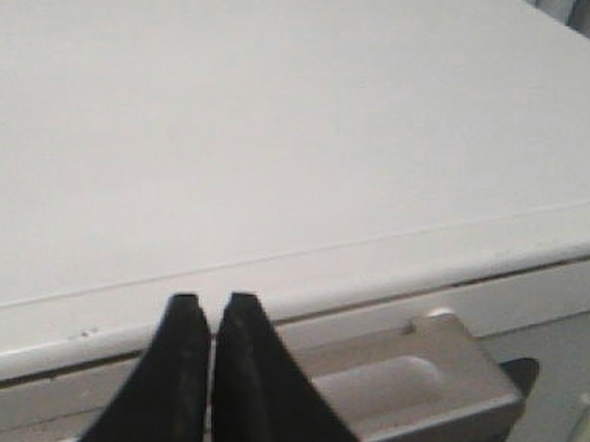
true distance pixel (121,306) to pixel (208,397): 6.8 cm
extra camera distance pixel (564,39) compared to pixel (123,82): 7.5 cm
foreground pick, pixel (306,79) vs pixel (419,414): Pixel (419,414)
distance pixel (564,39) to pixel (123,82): 17.5 cm
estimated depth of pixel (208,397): 9.4 cm
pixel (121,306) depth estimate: 15.7 cm
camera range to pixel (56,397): 15.2 cm
